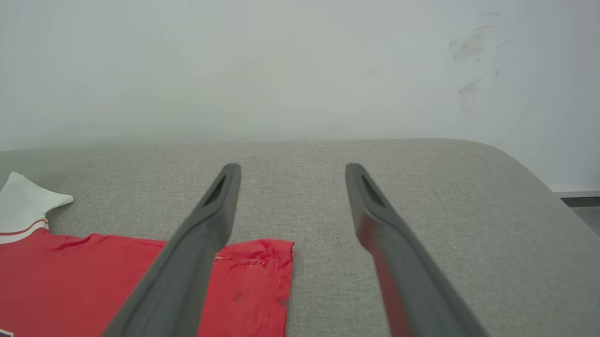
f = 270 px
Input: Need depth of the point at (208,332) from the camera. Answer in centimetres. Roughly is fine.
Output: 20 cm, roughly.
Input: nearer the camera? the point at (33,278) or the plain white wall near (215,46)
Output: The nearer one is the point at (33,278).
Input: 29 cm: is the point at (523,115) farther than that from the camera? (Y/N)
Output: Y
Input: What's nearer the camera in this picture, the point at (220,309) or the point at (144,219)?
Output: Should be the point at (220,309).
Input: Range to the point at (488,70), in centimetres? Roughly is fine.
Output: Approximately 53 cm.
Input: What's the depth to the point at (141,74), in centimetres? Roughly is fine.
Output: It's about 55 cm away.
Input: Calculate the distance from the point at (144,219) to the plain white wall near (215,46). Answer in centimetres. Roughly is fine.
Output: About 38 cm, straight-line.
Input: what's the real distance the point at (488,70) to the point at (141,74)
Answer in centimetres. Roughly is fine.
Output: It comes to 73 cm.
